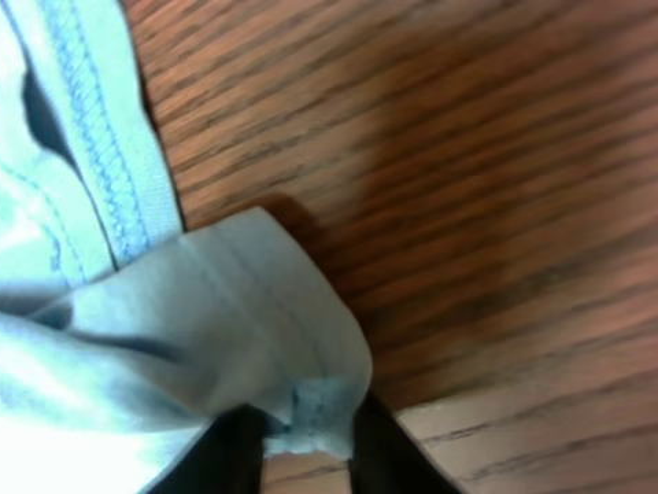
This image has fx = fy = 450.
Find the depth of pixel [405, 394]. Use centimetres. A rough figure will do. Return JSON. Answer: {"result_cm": 10}
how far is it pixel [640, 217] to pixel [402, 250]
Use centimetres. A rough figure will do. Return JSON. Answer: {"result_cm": 4}
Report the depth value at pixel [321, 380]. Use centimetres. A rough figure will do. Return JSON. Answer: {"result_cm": 9}
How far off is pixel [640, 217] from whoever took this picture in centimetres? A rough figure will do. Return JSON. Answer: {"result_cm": 8}
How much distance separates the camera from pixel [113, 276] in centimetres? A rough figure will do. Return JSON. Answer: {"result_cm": 9}
